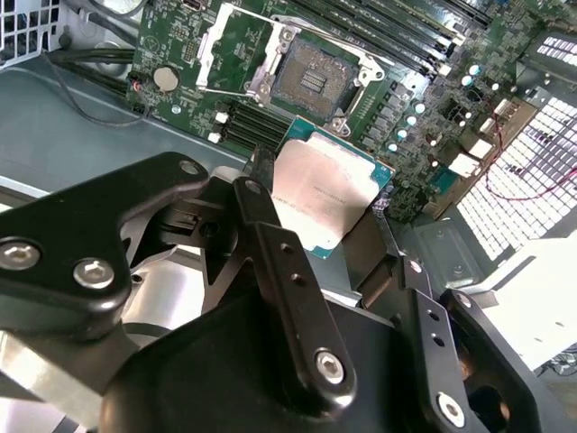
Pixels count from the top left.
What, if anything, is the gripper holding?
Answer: The gripper is holding a square processor chip with a metal lid between its black fingers.
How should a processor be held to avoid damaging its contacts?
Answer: By its edges
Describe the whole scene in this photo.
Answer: A black robotic gripper holds a processor over the inside of an open computer case. Behind it is a green circuit board with an open processor socket, memory slots and many small components. Cables and perforated metal panels are visible around the edges.
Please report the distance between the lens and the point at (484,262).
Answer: About 267 millimeters
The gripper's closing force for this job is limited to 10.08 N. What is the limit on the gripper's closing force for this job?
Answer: 10.08 N
